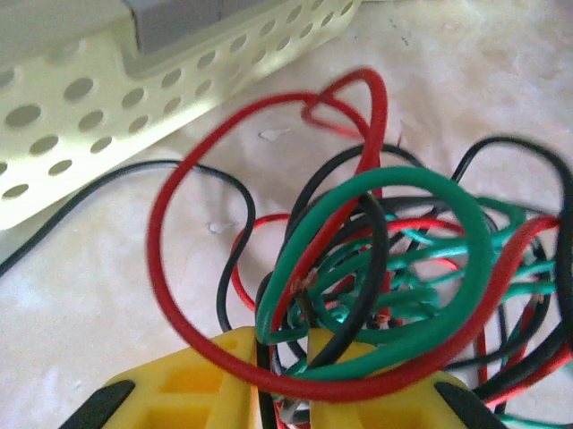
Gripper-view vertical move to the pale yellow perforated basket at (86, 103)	Up.
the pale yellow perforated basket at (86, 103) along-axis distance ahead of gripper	3.1 cm.
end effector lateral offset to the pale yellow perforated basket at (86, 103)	5.5 cm left.
